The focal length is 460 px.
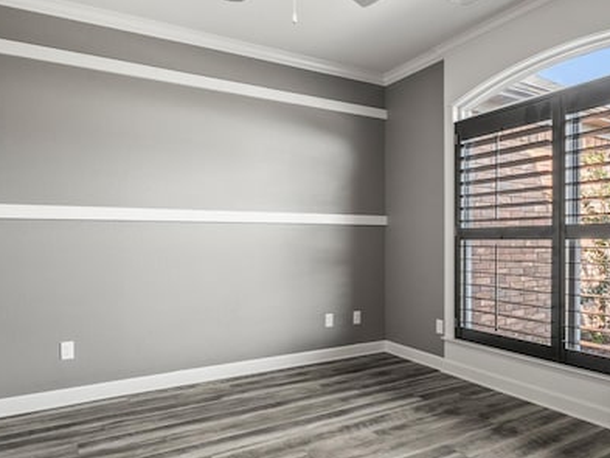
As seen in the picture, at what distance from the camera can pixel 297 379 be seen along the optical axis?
12.1 feet

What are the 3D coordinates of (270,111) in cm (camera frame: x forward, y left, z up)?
(409, 29, 102)

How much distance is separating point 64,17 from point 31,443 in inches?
109

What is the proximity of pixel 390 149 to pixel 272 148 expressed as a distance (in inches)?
49.9

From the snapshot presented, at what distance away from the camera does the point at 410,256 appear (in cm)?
433

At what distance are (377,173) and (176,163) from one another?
6.56 ft

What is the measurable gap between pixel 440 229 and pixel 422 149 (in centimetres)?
77

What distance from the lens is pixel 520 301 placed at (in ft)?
10.7

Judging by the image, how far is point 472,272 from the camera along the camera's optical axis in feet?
12.2

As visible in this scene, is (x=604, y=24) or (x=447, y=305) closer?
(x=604, y=24)

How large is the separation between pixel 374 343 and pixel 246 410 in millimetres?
1846

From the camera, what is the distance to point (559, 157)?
3034mm

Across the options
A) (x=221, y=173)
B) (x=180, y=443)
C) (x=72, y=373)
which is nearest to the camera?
(x=180, y=443)

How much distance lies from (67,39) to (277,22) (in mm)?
1475

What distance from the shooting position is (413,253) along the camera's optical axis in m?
4.29

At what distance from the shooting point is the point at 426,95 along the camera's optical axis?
419 cm

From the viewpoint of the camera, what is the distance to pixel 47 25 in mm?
3301

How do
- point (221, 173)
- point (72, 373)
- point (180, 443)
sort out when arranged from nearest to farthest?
point (180, 443) → point (72, 373) → point (221, 173)

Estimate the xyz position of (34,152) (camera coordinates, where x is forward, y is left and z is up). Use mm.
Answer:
(3206, 1805, 502)

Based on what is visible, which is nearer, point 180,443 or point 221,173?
point 180,443

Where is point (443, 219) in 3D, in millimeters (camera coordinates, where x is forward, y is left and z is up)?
(3965, -1220, 76)

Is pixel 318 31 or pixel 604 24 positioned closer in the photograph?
pixel 604 24

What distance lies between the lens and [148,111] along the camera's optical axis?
11.7ft
